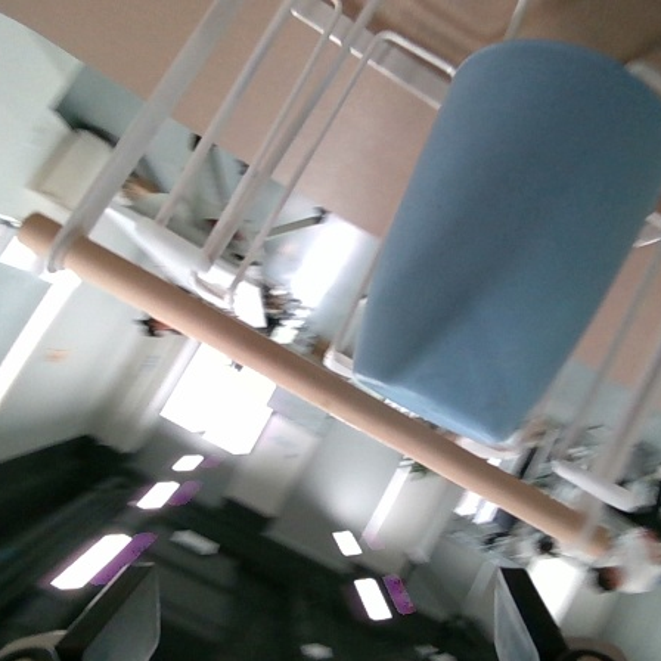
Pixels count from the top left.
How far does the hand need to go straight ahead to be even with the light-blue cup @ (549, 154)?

11 mm.

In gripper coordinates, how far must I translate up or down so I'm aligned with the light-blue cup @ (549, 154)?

Up 121 mm.

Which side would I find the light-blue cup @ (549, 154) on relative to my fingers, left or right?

Right.

